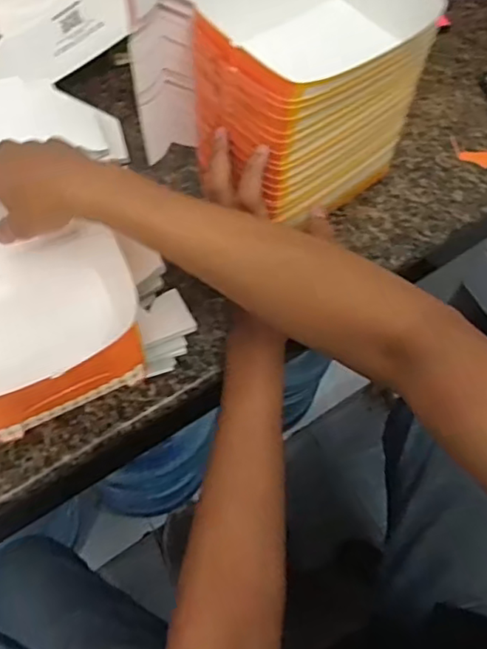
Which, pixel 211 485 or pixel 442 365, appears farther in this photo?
pixel 211 485

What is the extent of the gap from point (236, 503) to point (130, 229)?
0.684ft

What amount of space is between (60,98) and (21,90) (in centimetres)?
3.9

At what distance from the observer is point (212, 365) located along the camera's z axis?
0.539 metres

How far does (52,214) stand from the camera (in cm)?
43.6

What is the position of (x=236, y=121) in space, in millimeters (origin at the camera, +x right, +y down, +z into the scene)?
(-6, -166, 456)

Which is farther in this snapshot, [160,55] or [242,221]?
[160,55]

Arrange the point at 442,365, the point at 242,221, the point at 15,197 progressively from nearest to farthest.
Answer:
1. the point at 442,365
2. the point at 242,221
3. the point at 15,197

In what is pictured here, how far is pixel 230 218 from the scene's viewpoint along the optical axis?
1.306 feet

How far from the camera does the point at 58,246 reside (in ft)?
1.819

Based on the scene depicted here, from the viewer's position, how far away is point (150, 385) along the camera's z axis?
0.526 meters

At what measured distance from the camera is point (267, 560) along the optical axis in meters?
0.435

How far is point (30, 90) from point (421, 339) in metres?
0.468

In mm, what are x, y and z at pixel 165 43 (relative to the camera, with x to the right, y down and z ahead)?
(-64, -229, 447)

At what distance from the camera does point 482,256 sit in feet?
2.835

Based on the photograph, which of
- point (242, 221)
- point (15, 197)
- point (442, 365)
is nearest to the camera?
point (442, 365)

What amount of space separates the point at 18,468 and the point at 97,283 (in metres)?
0.175

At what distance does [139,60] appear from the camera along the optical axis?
442mm

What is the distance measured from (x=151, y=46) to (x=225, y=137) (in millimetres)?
93

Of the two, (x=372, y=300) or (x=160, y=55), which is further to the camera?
(x=160, y=55)

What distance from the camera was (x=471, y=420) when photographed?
33.0cm

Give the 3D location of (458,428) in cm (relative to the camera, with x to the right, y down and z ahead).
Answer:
(11.5, 5.2, 33.6)

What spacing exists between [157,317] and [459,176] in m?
0.388
